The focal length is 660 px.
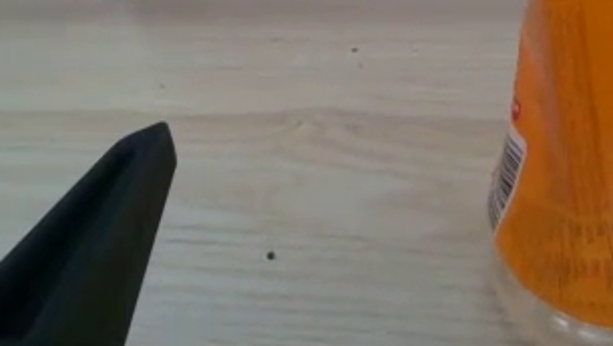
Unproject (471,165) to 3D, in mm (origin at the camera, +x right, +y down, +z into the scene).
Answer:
(56, -2, 218)

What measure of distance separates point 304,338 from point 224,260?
0.134ft

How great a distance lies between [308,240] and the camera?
20.6 centimetres

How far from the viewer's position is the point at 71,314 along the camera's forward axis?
0.084 metres

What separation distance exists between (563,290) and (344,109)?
123 millimetres

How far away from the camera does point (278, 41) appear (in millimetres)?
307

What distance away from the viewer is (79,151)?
26.4 cm

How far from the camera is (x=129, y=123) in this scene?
10.80 inches

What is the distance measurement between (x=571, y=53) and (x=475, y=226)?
0.084 metres

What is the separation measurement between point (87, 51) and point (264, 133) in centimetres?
12.7

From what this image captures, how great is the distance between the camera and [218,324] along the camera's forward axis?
0.615 feet

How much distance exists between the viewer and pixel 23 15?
37.8 centimetres

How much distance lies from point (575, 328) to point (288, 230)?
0.299 ft

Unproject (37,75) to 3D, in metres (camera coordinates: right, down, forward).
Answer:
(-0.123, -0.045, 0.320)

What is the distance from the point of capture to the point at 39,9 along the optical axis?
380mm

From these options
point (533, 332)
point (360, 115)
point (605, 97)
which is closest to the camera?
point (605, 97)

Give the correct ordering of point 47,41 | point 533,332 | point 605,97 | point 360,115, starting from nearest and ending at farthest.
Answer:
point 605,97 < point 533,332 < point 360,115 < point 47,41

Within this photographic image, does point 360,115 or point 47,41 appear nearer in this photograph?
point 360,115

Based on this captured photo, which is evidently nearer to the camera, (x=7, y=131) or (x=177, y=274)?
(x=177, y=274)

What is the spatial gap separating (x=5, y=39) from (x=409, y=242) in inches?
10.23

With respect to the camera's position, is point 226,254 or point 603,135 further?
point 226,254

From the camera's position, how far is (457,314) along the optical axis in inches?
6.89

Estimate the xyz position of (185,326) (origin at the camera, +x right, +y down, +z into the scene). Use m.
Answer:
(-0.033, 0.043, 0.189)
